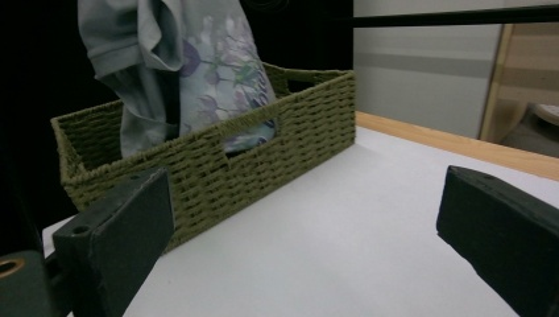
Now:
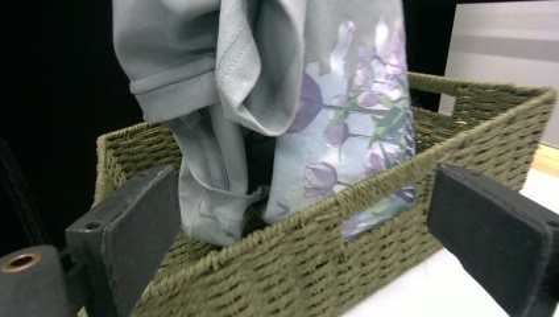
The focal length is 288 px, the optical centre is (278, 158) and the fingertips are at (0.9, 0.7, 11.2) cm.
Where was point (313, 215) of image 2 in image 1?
[202, 134]
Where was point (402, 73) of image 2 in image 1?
[250, 47]
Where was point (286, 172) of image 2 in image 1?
[186, 102]
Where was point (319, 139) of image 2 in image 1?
[202, 80]
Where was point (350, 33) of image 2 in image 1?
[210, 22]
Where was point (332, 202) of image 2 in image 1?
[213, 127]
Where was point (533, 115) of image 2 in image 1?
[343, 86]
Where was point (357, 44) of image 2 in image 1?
[216, 28]
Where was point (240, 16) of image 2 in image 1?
[149, 10]
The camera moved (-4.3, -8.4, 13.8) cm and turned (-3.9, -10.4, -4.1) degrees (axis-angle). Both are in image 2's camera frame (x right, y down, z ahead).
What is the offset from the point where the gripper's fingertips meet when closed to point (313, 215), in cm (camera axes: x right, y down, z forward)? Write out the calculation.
In image 1: (202, 134)
Lens distortion: small
Corrected for the turn = (202, 134) rotated by (3.9, 10.4, 4.1) degrees = (258, 112)
Disparity in y = 112 - 215 = -103 px
Pixels from centre = 112 - 158 = -46 px
Depth = (focal length × move down - pixels from centre × move ahead) / disparity = (288 × (-8.4) - (-46) × 13.8) / (-103) = (-2419.2 - (-634.8)) / (-103) = -1784.4 / (-103) = 17.3 cm
Right of the camera = (x - centre x) × depth / focal length = (313 - 278) × 17.3 / 288 = 2.1 cm
Down from the camera = (y - centre y) × depth / focal length = (215 - 158) × 17.3 / 288 = 3.4 cm
Offset = (right, down, depth) - fingertips = (2.1, 3.4, 17.3) - (0.9, 0.7, 11.2) = (1.2, 2.7, 6.1) cm
If I closed now, would that point be between the fingertips? no
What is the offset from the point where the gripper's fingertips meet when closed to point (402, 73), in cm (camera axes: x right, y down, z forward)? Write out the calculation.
In image 1: (250, 47)
Lens distortion: small
Corrected for the turn = (250, 47) rotated by (3.9, 10.4, 4.1) degrees = (311, 24)
Disparity in x = 311 - 402 = -91 px
Pixels from centre = 311 - 278 = 33 px
Depth = (focal length × move right - pixels from centre × move ahead) / disparity = (288 × (-4.3) - 33 × 13.8) / (-91) = (-1238.4 - 455.4) / (-91) = -1693.8 / (-91) = 18.6 cm
Right of the camera = (x - centre x) × depth / focal length = (402 - 278) × 18.6 / 288 = 8.0 cm
Down from the camera = (y - centre y) × depth / focal length = (73 - 158) × 18.6 / 288 = -5.5 cm
Offset = (right, down, depth) - fingertips = (8.0, -5.5, 18.6) - (0.9, 0.7, 11.2) = (7.1, -6.2, 7.4) cm
If I closed now, would that point be between the fingertips? no
